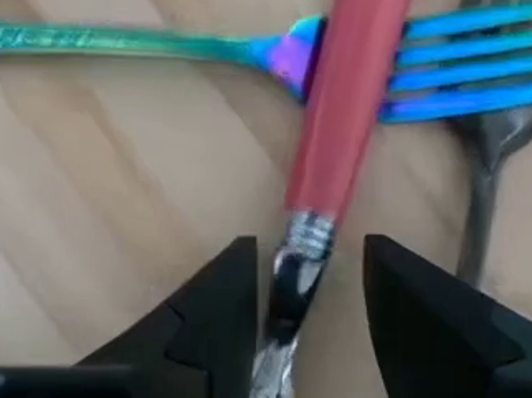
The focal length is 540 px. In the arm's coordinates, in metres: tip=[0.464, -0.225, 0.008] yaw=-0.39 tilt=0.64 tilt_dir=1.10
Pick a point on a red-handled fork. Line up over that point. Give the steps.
Red-handled fork: at (365, 60)
Spot straight below the gripper: (316, 254)
Offset right in the image ≈ 0.010 m
Offset up in the image ≈ 0.041 m
Image right, in the arm's axes = (cos(yaw), sin(yaw)) = (cos(-0.39), sin(-0.39)) = (0.925, -0.380)
Image up, in the arm's axes = (-sin(yaw), cos(yaw)) = (0.380, 0.925)
Move = offset right * image right + offset up * image up = 0.010 * (0.925, -0.380) + 0.041 * (0.380, 0.925) = (0.025, 0.034) m
Target = tip + move = (0.464, -0.225) + (0.025, 0.034) = (0.489, -0.191) m
Distance to move = sqrt(0.025^2 + 0.034^2) = 0.042 m
Lined up already (within 0.02 m)? 0.042 >= 0.02, so no
